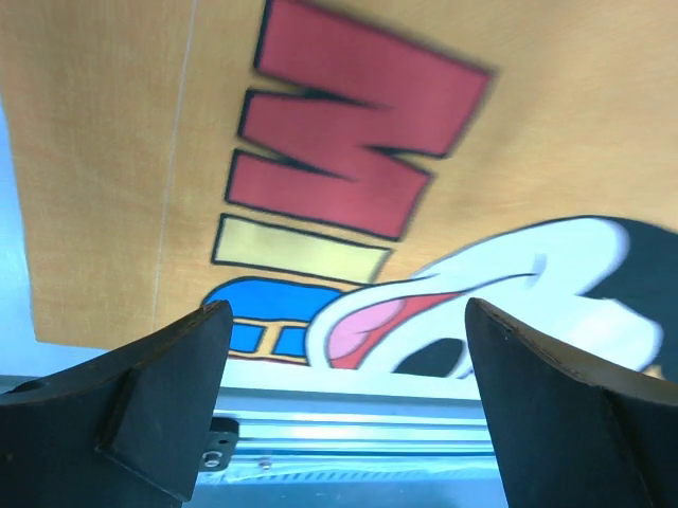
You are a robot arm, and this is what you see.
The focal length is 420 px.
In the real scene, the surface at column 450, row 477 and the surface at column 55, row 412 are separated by 45.8 centimetres, point to point.
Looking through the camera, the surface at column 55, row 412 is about 6.1 centimetres away.
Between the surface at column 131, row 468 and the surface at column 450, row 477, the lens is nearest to the surface at column 131, row 468.
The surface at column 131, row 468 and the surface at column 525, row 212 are 16.4 centimetres apart.
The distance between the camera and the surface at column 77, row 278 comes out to 16.9 centimetres.
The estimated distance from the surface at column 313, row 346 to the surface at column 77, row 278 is 11.7 centimetres.
